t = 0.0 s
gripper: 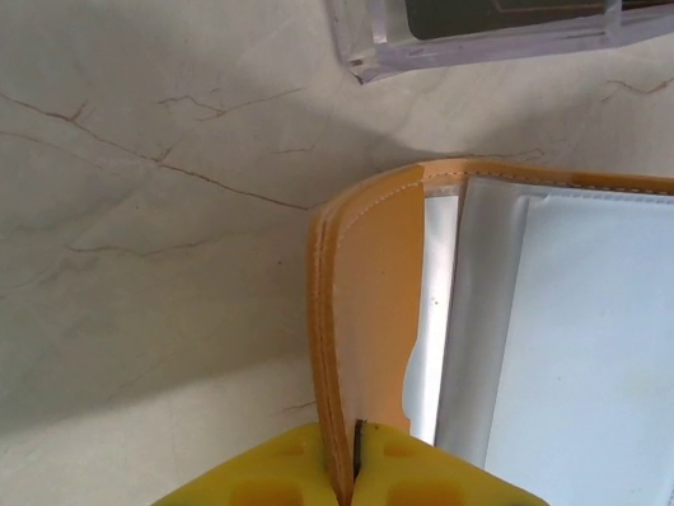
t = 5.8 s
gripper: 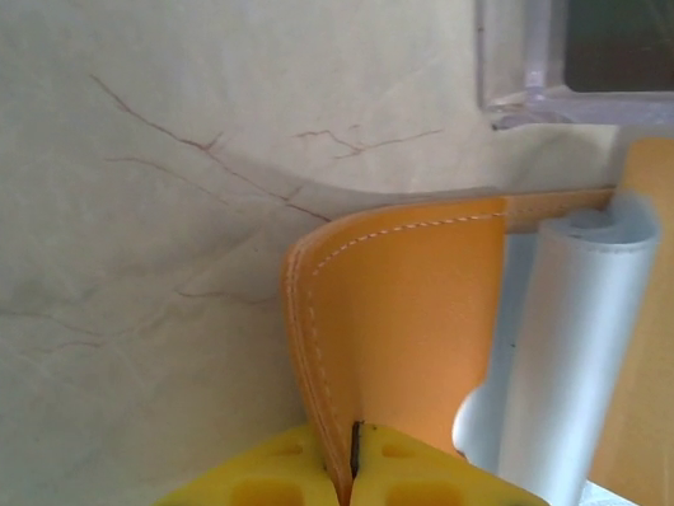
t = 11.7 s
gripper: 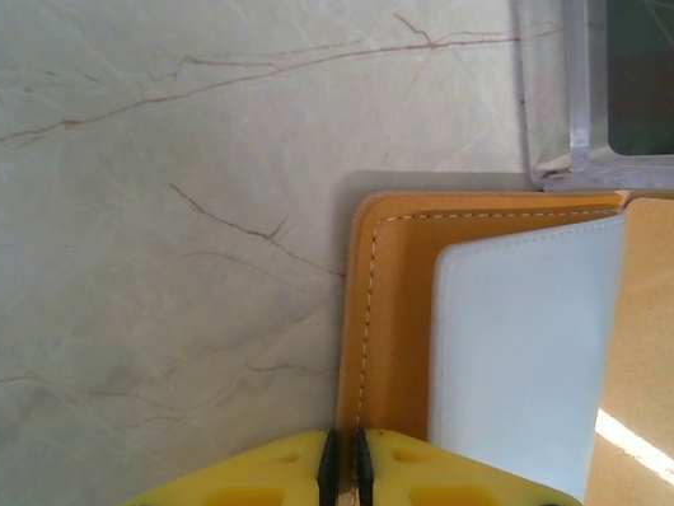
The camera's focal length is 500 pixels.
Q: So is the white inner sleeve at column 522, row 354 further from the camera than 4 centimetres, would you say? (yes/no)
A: yes
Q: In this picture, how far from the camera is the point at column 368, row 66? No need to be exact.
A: 8 centimetres
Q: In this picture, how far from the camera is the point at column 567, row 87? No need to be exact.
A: 9 centimetres
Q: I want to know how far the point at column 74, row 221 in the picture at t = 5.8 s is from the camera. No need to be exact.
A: 7 centimetres
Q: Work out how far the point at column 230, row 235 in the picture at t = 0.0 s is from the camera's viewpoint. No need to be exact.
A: 10 centimetres
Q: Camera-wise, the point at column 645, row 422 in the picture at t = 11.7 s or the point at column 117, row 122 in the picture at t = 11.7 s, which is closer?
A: the point at column 117, row 122 in the picture at t = 11.7 s
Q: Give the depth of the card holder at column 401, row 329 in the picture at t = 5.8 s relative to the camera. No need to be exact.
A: 9 centimetres
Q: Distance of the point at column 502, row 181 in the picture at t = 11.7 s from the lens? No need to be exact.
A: 9 centimetres
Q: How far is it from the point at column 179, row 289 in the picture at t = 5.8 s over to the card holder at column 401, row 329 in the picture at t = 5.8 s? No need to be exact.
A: 4 centimetres
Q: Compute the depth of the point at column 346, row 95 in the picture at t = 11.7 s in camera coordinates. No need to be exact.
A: 8 centimetres
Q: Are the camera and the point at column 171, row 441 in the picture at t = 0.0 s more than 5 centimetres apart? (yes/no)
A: yes
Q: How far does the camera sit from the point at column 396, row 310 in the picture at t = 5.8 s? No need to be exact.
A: 9 centimetres
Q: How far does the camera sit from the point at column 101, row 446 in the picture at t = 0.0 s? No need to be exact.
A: 10 centimetres
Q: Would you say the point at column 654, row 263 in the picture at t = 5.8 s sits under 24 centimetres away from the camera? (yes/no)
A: yes
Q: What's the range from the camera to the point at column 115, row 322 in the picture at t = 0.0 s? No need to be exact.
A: 10 centimetres
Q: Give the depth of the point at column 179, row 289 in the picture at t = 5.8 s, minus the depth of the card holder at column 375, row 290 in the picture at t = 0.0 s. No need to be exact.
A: -2 centimetres
